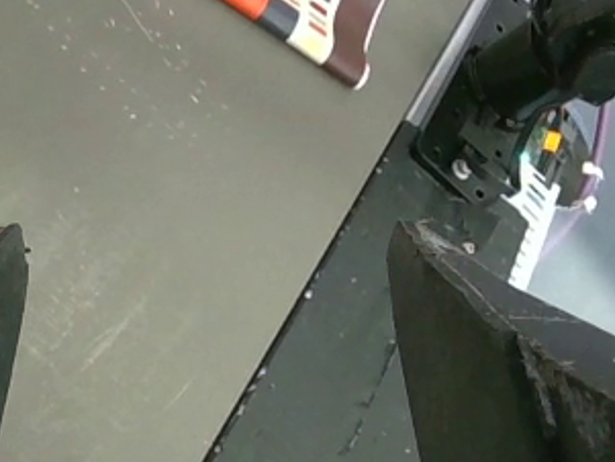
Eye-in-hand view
Give the depth of point <301, 221> relative to the camera. In centimetres, please.
=> 47 cm
Checking: how far is point <301, 221> from point <285, 9> in centimetres?
=> 13 cm
Determine the distance from point <15, 203> to point <325, 409>. In centimetres, please.
=> 19 cm
